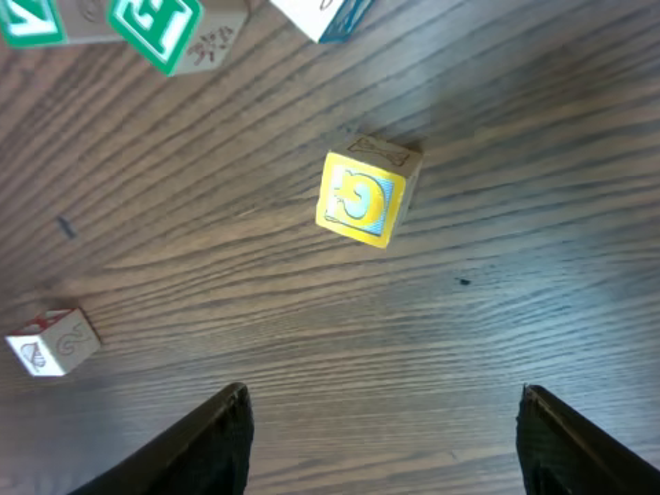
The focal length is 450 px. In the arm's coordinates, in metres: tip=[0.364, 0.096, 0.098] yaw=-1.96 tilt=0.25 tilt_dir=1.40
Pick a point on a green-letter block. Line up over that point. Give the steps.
Green-letter block: at (160, 28)
Going straight down, the gripper lands at: (446, 215)
Offset right in the picture ≈ -0.097 m
Offset up in the picture ≈ 0.070 m
Picture right, in the arm's axes = (cos(yaw), sin(yaw)) = (cos(-1.96), sin(-1.96)) = (-0.379, -0.925)
Picture up, in the arm's axes = (-sin(yaw), cos(yaw)) = (0.925, -0.379)
Move = offset right · picture right + offset up · picture up = -0.097 · (-0.379, -0.925) + 0.070 · (0.925, -0.379) = (0.102, 0.063) m
Target = tip + move = (0.364, 0.096) + (0.102, 0.063) = (0.466, 0.159) m
Length of the move = √(0.102² + 0.063²) = 0.120 m
Already lined up (within 0.02 m)? 0.120 ≥ 0.02, so no
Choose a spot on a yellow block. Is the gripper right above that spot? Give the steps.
Yellow block: at (363, 200)
Going straight down, the gripper lands at: (446, 215)
Offset right in the picture ≈ -0.026 m
Offset up in the picture ≈ 0.016 m
Picture right, in the arm's axes = (cos(yaw), sin(yaw)) = (cos(-1.96), sin(-1.96)) = (-0.379, -0.925)
Picture up, in the arm's axes = (-sin(yaw), cos(yaw)) = (0.925, -0.379)
Move = offset right · picture right + offset up · picture up = -0.026 · (-0.379, -0.925) + 0.016 · (0.925, -0.379) = (0.025, 0.018) m
Target = tip + move = (0.364, 0.096) + (0.025, 0.018) = (0.389, 0.114) m
Length of the move = √(0.025² + 0.018²) = 0.031 m
Lined up (within 0.02 m)? 0.031 ≥ 0.02, so no
